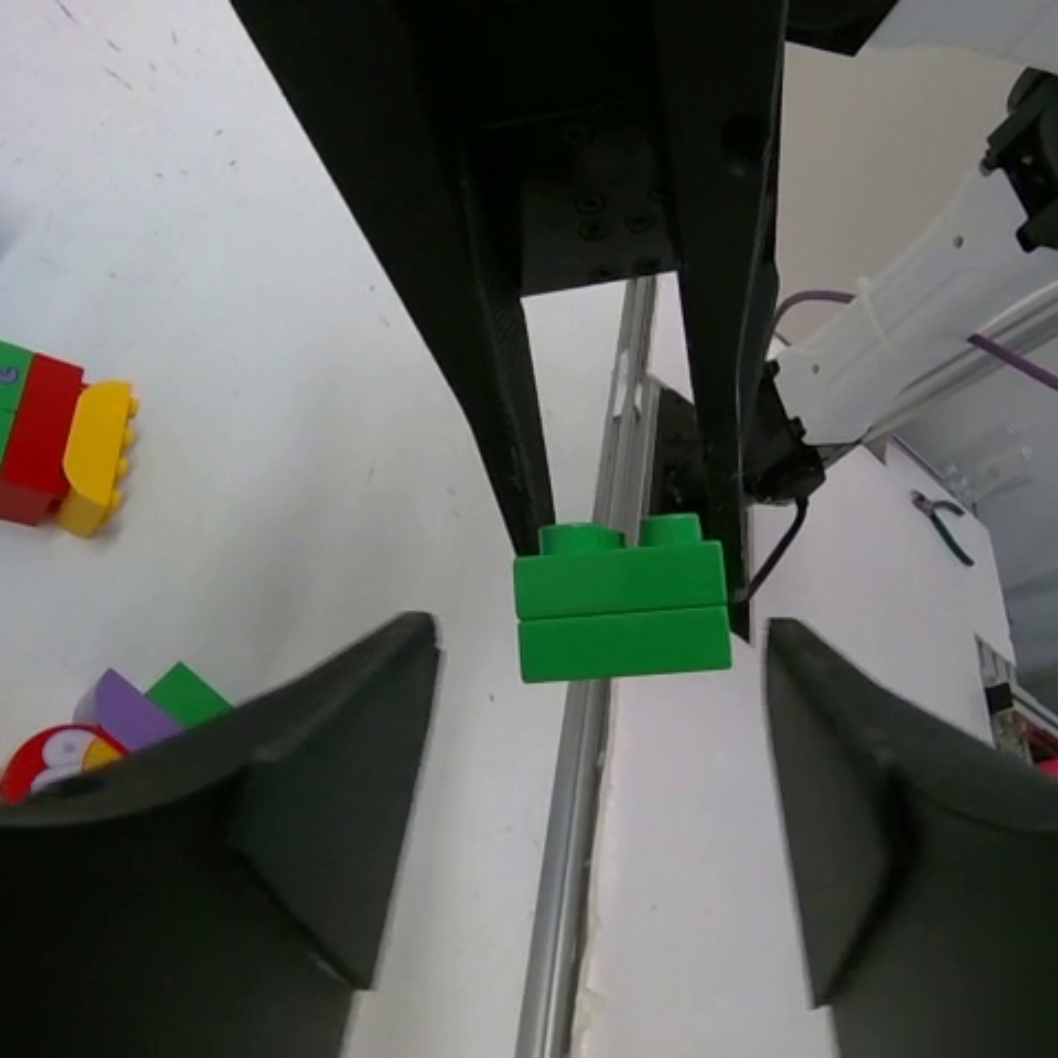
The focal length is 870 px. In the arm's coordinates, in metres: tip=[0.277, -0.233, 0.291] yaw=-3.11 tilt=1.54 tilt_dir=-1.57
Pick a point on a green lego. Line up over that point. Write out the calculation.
Green lego: at (622, 600)
Where the gripper would land: (596, 634)
Gap right in the picture ≈ -0.010 m (measured parallel to the ground, though from here the point appears right of the landing spot)
Gap up in the picture ≈ -0.006 m (measured parallel to the ground, though from here the point appears above the landing spot)
Picture right, in the arm's axes = (cos(yaw), sin(yaw)) = (cos(-3.11), sin(-3.11)) = (-1.000, -0.032)
Picture up, in the arm's axes = (-sin(yaw), cos(yaw)) = (0.032, -1.000)
Move = gap right · picture right + gap up · picture up = -0.010 · (-1.000, -0.032) + (-0.006) · (0.032, -1.000) = (0.010, 0.006) m
New position = tip + move = (0.277, -0.233) + (0.010, 0.006) = (0.287, -0.227) m
Distance to move = √(0.010² + 0.006²) = 0.012 m
Lined up already (within 0.02 m)? 0.012 < 0.02, so yes
